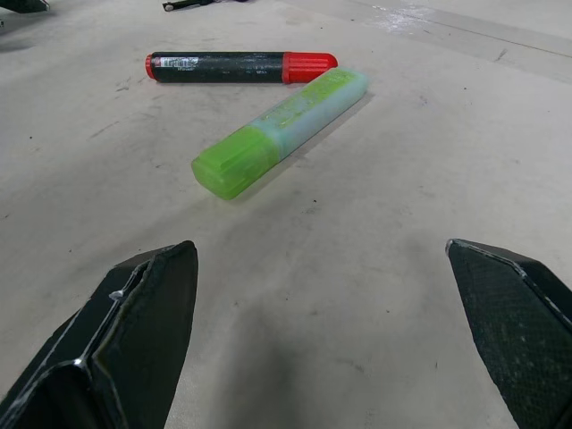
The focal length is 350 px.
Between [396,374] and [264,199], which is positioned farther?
[264,199]

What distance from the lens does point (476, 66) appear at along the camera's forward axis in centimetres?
21.4

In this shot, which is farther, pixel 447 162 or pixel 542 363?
pixel 447 162

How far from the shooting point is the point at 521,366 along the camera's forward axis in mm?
70

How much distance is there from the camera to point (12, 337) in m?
0.114

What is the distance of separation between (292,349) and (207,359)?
2.6cm

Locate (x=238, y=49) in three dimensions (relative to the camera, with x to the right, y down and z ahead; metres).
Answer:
(-0.032, -0.118, 0.250)

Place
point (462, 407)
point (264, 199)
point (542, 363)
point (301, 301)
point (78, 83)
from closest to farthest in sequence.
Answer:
point (542, 363) < point (462, 407) < point (301, 301) < point (264, 199) < point (78, 83)

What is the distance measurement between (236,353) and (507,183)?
13.0 centimetres

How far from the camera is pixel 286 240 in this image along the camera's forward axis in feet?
0.444

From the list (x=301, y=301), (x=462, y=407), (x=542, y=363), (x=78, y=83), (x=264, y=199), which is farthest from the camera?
(x=78, y=83)

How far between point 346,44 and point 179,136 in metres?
0.139

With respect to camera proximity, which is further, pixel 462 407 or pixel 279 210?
pixel 279 210

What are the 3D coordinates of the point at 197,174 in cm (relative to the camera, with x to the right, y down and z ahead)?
(-3.7, -1.8, 15.3)

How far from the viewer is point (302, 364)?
104 millimetres

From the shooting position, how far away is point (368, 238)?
0.134 meters

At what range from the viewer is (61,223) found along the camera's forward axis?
0.147 m

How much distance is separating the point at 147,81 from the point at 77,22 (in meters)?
0.152

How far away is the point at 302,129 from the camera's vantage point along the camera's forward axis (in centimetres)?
17.0

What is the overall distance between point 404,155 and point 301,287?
0.278 feet

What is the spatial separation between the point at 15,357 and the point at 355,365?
0.106 m

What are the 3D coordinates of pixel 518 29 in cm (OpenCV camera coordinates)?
(16.5, -13.1, 24.4)

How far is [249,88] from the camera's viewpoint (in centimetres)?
21.2
